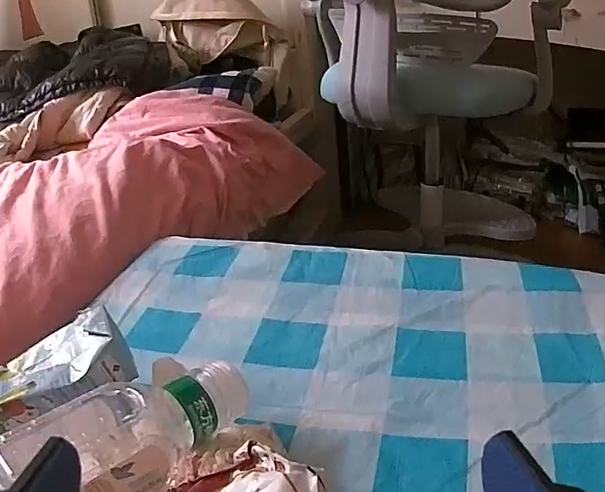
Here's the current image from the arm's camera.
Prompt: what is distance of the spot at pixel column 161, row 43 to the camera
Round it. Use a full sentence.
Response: The estimated depth of the spot at pixel column 161, row 43 from the camera is 42 inches.

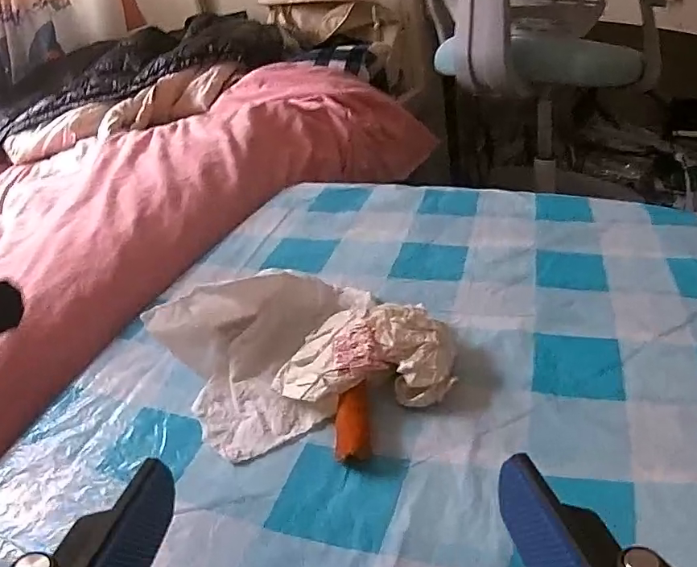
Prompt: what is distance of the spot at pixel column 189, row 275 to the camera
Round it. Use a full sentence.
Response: The estimated depth of the spot at pixel column 189, row 275 from the camera is 17 inches.

